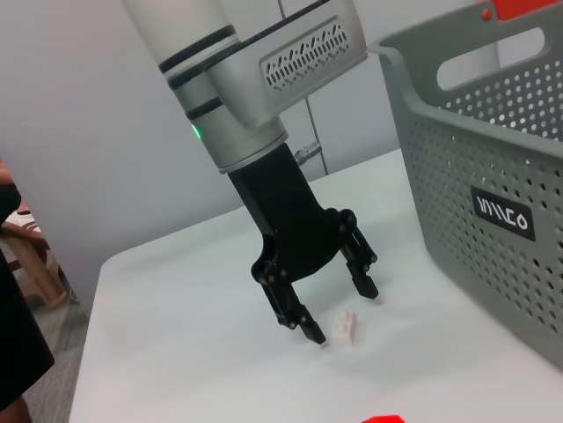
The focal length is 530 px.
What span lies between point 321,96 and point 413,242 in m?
0.304

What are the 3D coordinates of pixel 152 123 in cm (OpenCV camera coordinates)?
(-17.7, -12.0, 70.6)

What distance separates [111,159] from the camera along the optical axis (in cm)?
71.4

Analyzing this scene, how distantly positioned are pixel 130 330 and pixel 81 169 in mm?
280

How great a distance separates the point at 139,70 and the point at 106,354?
35.9cm

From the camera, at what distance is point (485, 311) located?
1.313ft

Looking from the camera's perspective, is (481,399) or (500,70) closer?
(481,399)

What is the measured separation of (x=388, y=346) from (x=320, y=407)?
0.070 meters

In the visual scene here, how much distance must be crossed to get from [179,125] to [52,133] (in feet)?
0.527

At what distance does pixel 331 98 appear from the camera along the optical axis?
2.434 feet

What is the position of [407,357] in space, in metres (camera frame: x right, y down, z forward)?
(0.087, 0.102, 0.384)

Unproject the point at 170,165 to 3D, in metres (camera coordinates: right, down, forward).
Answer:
(-0.159, -0.068, 0.731)

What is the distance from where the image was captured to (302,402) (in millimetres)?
376

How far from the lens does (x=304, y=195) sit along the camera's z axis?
14.53 inches

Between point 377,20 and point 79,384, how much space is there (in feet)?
1.838

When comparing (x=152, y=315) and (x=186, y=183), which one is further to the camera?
(x=186, y=183)

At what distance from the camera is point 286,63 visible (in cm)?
31.6

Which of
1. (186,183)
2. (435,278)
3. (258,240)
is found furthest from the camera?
(186,183)

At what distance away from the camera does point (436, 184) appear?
390 millimetres

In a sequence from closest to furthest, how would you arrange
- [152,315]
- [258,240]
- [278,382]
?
1. [278,382]
2. [152,315]
3. [258,240]

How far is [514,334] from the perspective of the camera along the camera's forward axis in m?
0.372

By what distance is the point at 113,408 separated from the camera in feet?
1.421

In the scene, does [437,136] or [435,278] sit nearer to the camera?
[437,136]
